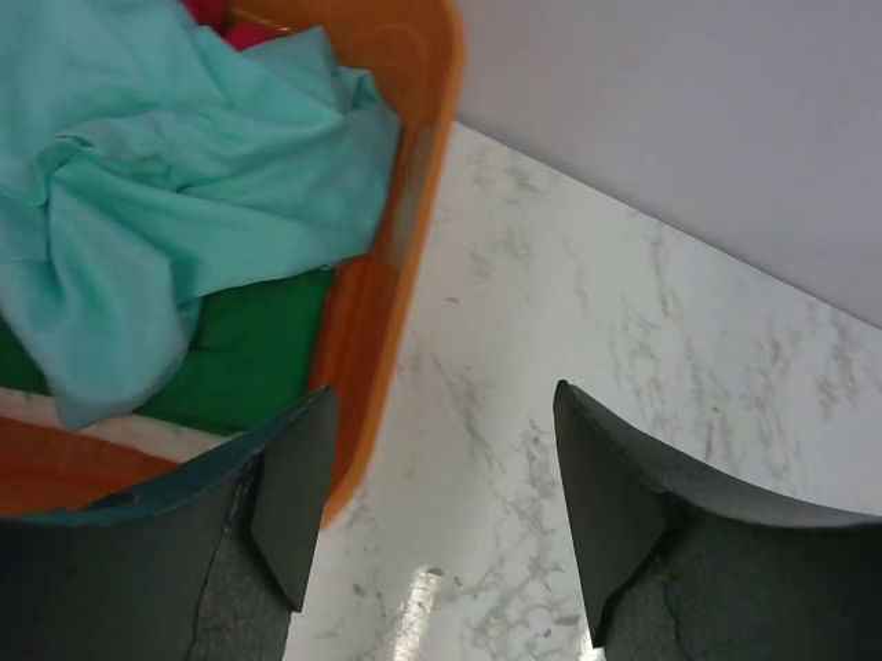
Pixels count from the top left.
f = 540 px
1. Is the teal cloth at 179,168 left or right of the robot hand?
Should be left.
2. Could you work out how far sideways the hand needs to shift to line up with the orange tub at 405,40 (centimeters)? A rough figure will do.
Something like 3 cm left.
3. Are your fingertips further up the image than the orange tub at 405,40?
No.
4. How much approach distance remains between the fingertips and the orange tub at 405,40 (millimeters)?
326 mm along the approach axis.
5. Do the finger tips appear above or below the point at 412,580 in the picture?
The finger tips appear above the point at 412,580 in the picture.
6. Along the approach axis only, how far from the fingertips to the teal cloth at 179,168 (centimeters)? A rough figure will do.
The teal cloth at 179,168 is 20 cm ahead.
